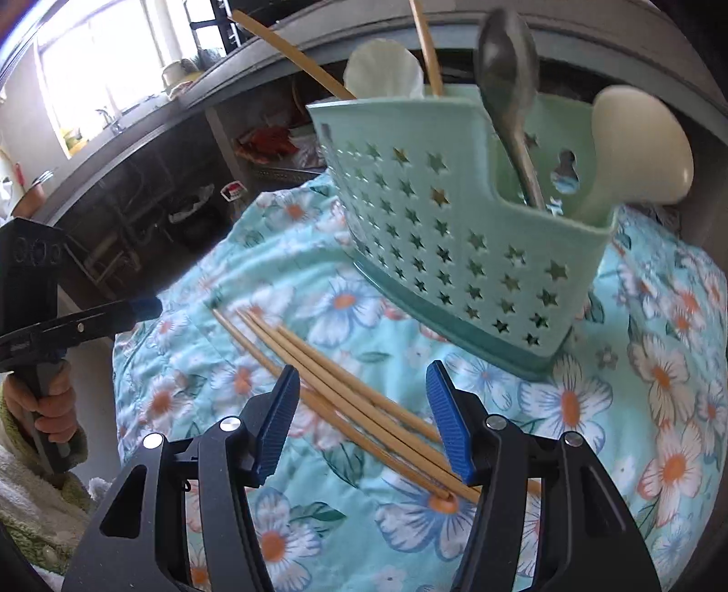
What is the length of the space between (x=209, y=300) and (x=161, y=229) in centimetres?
140.1

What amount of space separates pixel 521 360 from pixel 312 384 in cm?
12.9

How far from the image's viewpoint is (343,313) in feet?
0.675

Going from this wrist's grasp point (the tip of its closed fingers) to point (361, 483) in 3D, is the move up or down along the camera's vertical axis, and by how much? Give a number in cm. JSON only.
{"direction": "down", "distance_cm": 6.5}

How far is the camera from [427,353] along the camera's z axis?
0.553 feet

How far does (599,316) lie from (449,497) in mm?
157

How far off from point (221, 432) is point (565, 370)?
0.178 metres

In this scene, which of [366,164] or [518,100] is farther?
[366,164]

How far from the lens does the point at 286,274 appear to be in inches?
9.75

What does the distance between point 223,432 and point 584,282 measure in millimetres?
138

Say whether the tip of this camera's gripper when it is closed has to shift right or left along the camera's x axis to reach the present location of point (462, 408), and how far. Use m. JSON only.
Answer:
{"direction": "right", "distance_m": 0.032}

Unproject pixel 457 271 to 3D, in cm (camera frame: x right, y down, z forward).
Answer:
(4.9, -1.5, 13.4)

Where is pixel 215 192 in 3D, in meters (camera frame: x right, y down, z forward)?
(-0.674, -0.503, 1.109)

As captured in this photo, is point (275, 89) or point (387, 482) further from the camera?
point (275, 89)

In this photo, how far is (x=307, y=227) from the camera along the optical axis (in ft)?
0.941

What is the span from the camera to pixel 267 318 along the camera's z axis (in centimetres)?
22.1

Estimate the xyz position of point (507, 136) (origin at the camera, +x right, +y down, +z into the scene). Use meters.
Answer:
(0.064, -0.072, 0.095)

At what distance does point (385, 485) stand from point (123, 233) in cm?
166.0

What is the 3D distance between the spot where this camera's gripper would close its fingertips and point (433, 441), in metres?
0.056

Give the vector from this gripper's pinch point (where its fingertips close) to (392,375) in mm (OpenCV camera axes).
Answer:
(18, 9, 36)

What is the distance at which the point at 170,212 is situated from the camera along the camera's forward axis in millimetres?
1115

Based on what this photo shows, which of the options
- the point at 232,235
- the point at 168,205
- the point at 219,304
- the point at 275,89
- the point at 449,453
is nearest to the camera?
the point at 449,453

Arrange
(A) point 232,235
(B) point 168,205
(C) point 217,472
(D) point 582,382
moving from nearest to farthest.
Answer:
(C) point 217,472 < (D) point 582,382 < (A) point 232,235 < (B) point 168,205

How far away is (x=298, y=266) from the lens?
249 millimetres

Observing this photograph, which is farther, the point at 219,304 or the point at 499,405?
the point at 219,304

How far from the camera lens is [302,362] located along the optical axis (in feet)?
0.609

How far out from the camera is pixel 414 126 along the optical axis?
9.1 cm
